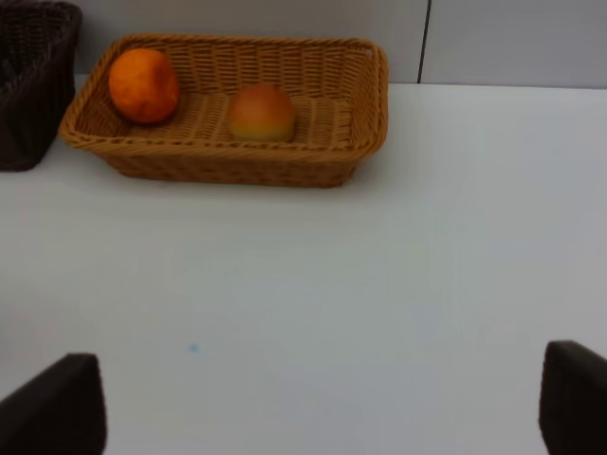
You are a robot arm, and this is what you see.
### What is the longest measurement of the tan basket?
~29.4 centimetres.

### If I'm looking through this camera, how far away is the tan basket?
~59.3 centimetres.

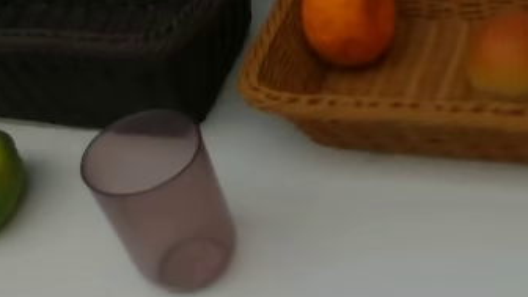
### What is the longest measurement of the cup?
~11.3 centimetres.

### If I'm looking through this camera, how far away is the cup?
~51.7 centimetres.

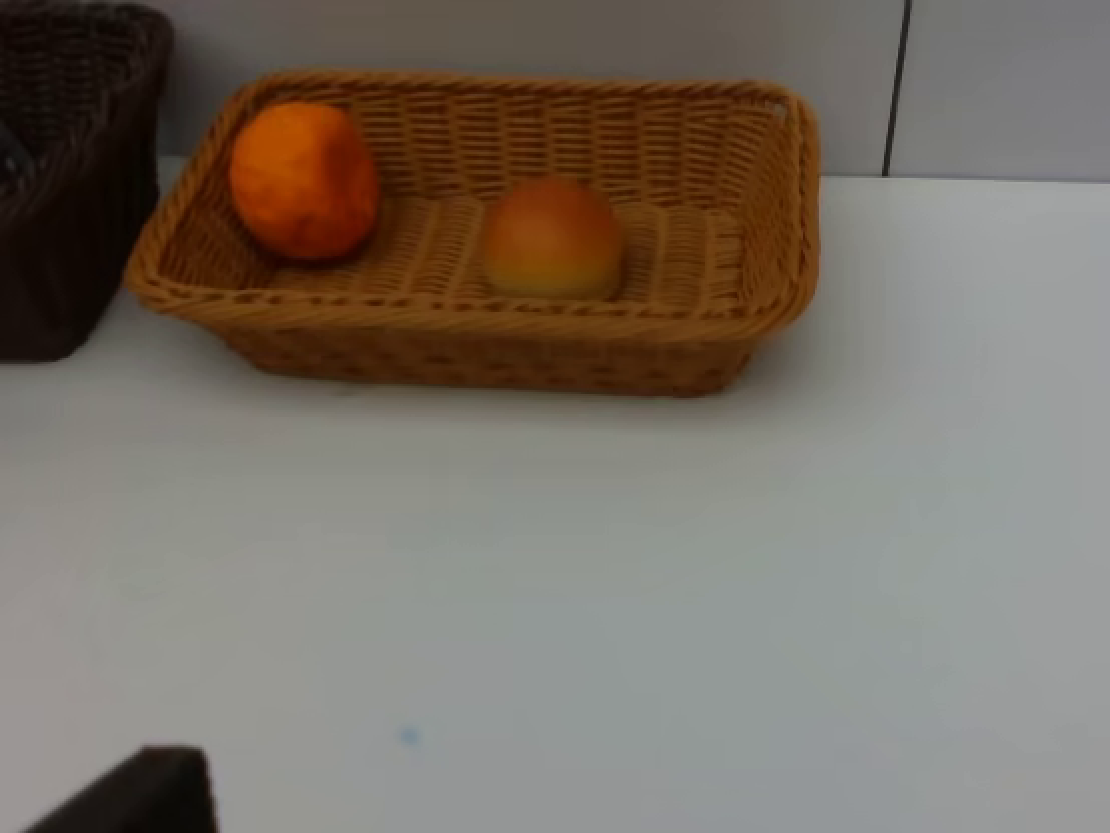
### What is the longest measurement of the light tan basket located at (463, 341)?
~29.4 centimetres.

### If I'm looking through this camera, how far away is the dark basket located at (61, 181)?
~52.1 centimetres.

